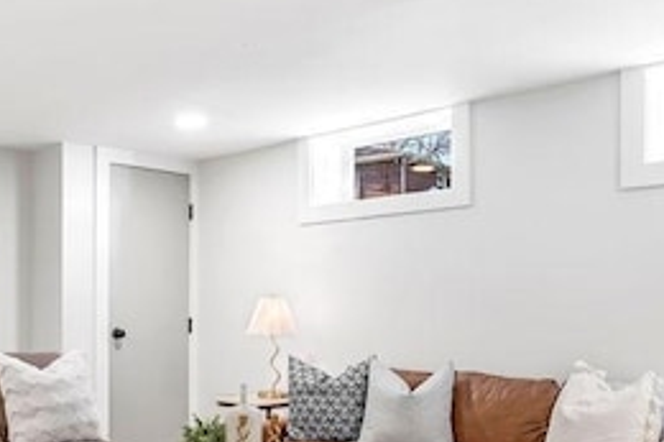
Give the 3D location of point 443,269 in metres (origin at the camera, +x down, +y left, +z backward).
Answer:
(0.26, -0.55, -4.21)

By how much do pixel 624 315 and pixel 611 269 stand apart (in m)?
0.21

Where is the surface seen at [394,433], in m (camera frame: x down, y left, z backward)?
(0.98, -0.28, -3.61)

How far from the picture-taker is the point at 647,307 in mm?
3535

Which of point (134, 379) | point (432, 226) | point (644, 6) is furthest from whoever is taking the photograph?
point (134, 379)

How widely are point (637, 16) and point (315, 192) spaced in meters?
2.24

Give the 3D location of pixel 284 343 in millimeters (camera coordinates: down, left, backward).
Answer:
(772, 308, -4887)

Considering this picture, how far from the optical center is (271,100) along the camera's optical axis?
4.01m

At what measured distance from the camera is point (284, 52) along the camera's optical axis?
328 cm

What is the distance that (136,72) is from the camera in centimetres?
349

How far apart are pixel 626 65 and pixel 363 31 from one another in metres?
1.23

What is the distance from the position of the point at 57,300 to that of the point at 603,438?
3.23m

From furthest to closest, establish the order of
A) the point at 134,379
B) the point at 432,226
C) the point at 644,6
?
the point at 134,379 > the point at 432,226 > the point at 644,6

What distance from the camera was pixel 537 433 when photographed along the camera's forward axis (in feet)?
11.3

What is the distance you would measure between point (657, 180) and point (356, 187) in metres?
1.77

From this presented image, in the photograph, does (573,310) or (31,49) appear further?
(573,310)

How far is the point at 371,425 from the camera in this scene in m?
3.69

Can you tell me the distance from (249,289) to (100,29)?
98.5 inches

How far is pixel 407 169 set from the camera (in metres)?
4.62

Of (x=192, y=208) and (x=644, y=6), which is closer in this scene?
(x=644, y=6)

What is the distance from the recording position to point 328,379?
3987 mm

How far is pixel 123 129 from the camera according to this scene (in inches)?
178

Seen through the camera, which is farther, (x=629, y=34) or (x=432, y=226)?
(x=432, y=226)
